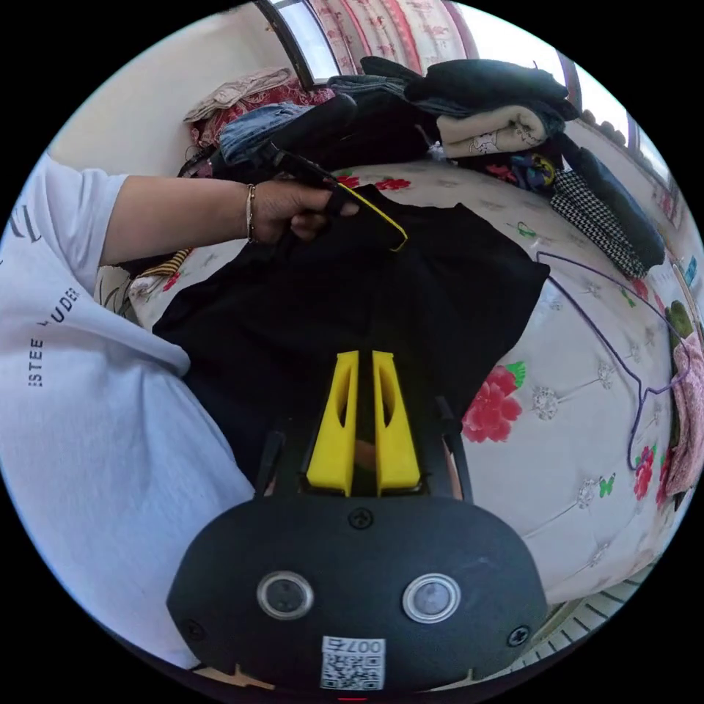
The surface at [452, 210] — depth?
27.0 cm.

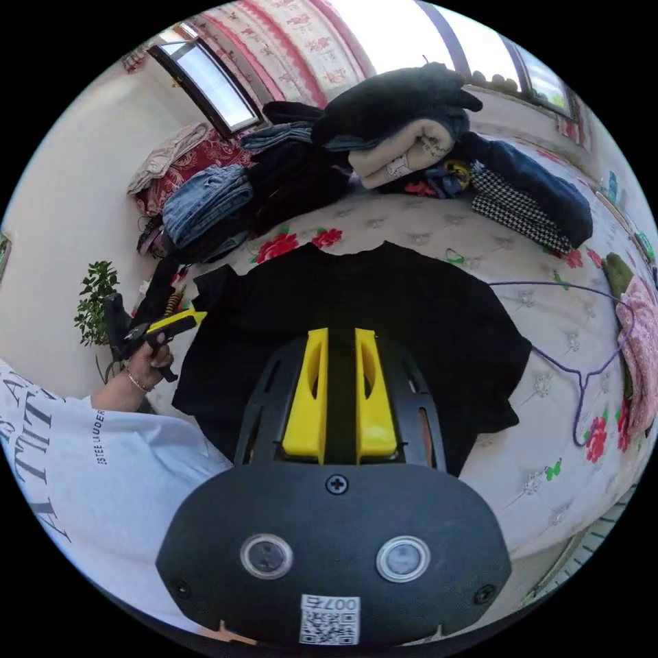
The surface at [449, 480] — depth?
4.1 cm.

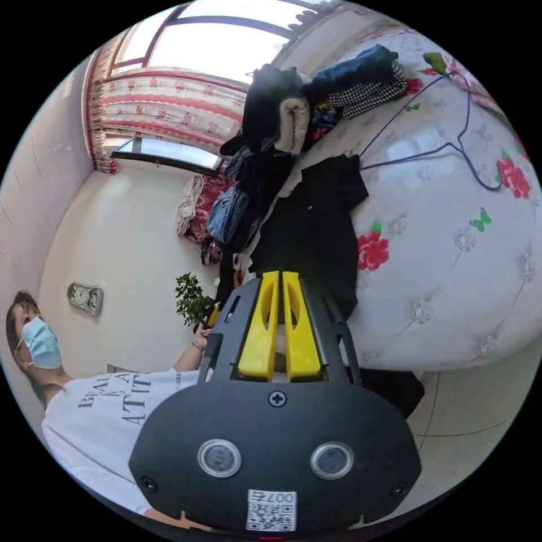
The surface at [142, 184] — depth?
137.8 cm.

